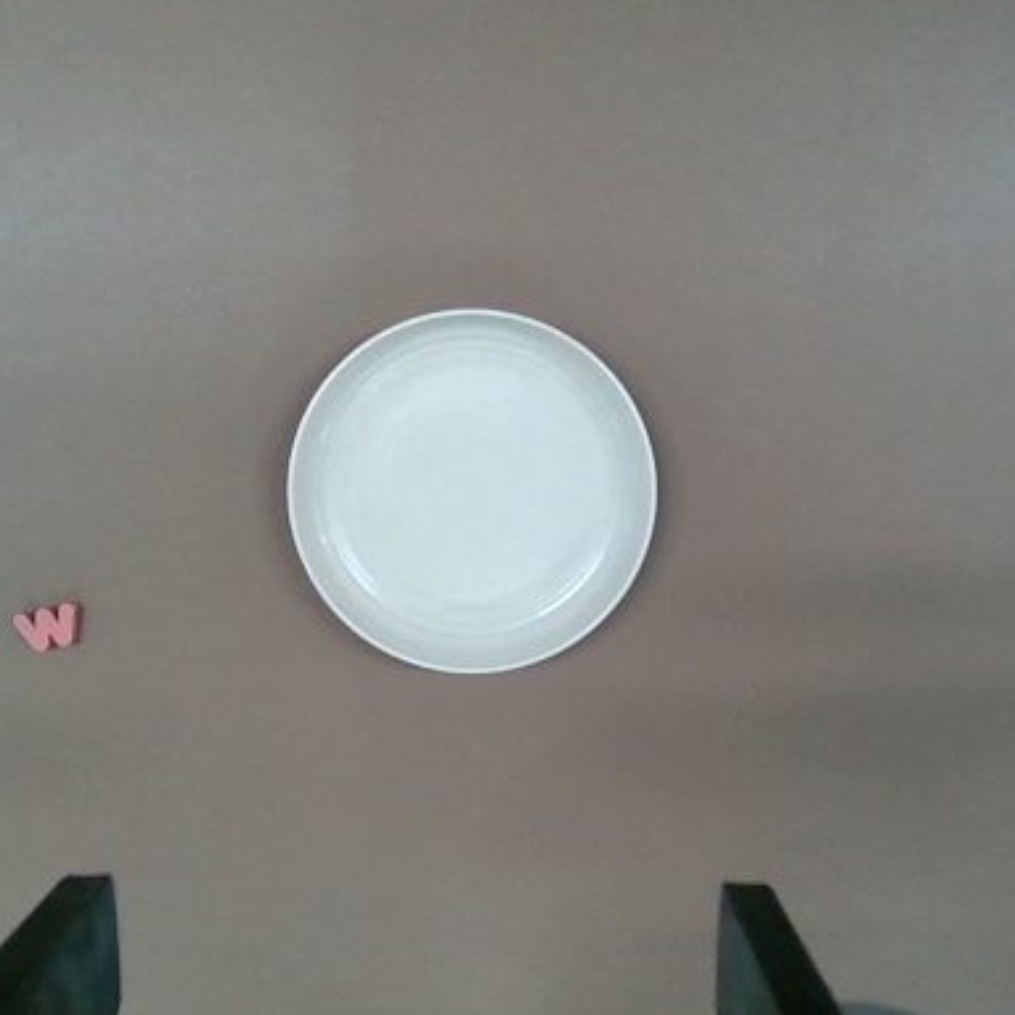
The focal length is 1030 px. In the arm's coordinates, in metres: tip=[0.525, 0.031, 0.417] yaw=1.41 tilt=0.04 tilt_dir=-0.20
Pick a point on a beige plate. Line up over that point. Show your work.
Beige plate: pixel (475, 491)
Where the gripper would land: (469, 521)
Offset right in the picture ≈ 0.004 m
Offset up in the picture ≈ 0.017 m
Picture right, in the arm's axes = (cos(yaw), sin(yaw)) = (cos(1.41), sin(1.41)) = (0.160, 0.987)
Picture up, in the arm's axes = (-sin(yaw), cos(yaw)) = (-0.987, 0.160)
Move = offset right × picture right + offset up × picture up = 0.004 × (0.160, 0.987) + 0.017 × (-0.987, 0.160) = (-0.016, 0.007) m
New position = tip + move = (0.525, 0.031) + (-0.016, 0.007) = (0.509, 0.038) m
Length of the move = √((-0.016)² + 0.007²) = 0.017 m
Lined up already (within 0.02 m)? 0.017 < 0.02, so yes
